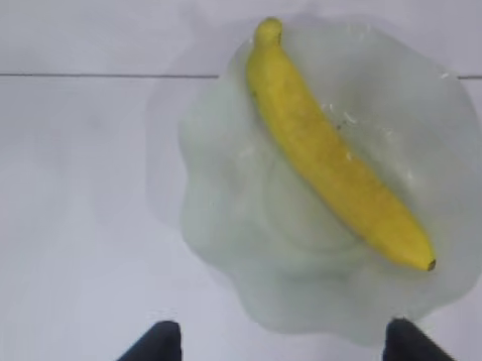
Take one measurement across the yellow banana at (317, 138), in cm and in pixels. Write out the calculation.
Actual size ≈ 18.2 cm
Edge pixels: (253, 45), (405, 265)
Apparent size = √((405 − 253)² + (265 − 45)²) = 267 px
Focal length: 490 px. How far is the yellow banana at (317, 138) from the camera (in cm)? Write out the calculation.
Distance from the camera = focal length × actual size / apparent size = 490 × 18.2 / 267 = 33.4 cm
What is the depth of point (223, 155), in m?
0.345
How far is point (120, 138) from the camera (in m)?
0.350
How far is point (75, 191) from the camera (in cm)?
34.3
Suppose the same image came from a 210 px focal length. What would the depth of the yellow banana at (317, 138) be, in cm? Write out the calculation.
Distance from the camera = focal length × actual size / apparent size = 210 × 18.2 / 267 = 14.3 cm
